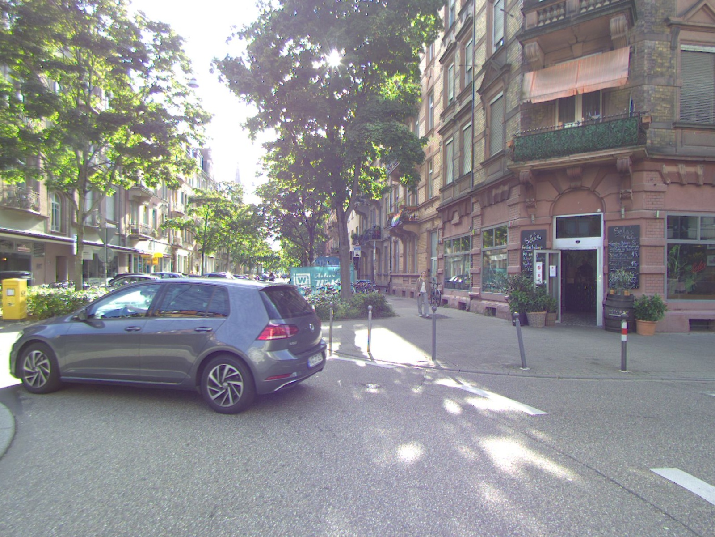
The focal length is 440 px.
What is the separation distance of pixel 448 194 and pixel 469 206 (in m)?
2.77

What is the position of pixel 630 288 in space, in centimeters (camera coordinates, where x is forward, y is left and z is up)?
(1196, -725, -51)

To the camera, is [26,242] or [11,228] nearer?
[11,228]

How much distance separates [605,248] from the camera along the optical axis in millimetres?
12250

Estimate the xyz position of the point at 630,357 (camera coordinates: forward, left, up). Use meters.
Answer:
(8.16, -4.95, -1.55)

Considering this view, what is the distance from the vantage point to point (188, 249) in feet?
182

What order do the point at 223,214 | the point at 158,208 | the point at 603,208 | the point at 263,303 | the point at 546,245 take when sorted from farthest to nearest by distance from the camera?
1. the point at 158,208
2. the point at 223,214
3. the point at 546,245
4. the point at 603,208
5. the point at 263,303

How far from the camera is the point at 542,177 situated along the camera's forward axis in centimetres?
1331

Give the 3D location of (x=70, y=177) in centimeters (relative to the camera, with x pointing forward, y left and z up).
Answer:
(1508, 1002, 306)

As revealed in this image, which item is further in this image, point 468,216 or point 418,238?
point 418,238

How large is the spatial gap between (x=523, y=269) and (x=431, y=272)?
928 centimetres

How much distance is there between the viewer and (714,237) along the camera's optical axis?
12.2 metres

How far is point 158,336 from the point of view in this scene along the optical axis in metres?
4.76

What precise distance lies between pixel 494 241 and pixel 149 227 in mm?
33637

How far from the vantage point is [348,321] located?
45.5ft

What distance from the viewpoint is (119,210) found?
1283 inches

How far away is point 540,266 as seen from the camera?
1321cm

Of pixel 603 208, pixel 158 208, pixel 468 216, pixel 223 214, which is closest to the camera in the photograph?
pixel 603 208

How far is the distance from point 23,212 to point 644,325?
25.6m

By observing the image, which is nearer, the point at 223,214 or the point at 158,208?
the point at 223,214

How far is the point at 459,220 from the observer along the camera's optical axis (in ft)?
61.3

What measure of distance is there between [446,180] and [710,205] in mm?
9615

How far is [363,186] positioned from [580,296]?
8.79 meters
